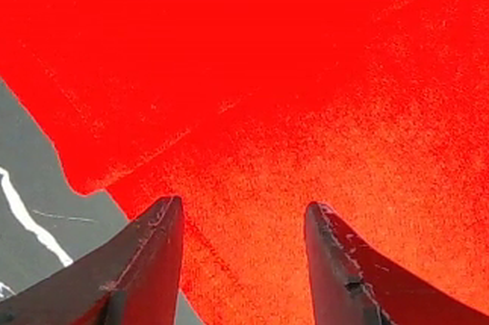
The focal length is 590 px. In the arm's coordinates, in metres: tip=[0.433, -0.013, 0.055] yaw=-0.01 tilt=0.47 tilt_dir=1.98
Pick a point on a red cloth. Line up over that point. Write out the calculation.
Red cloth: pixel (418, 2)
Going straight down, the gripper lands at: (271, 147)
Offset right in the picture ≈ 0.040 m
Offset up in the picture ≈ 0.048 m
Picture right, in the arm's axes = (cos(yaw), sin(yaw)) = (cos(-0.01), sin(-0.01)) = (1.000, -0.010)
Picture up, in the arm's axes = (-sin(yaw), cos(yaw)) = (0.010, 1.000)
Move = offset right * picture right + offset up * picture up = 0.040 * (1.000, -0.010) + 0.048 * (0.010, 1.000) = (0.040, 0.048) m
Goal = tip + move = (0.433, -0.013) + (0.040, 0.048) = (0.473, 0.035) m
Distance to move = sqrt(0.040^2 + 0.048^2) = 0.062 m
Already lined up (within 0.02 m)? 0.062 >= 0.02, so no
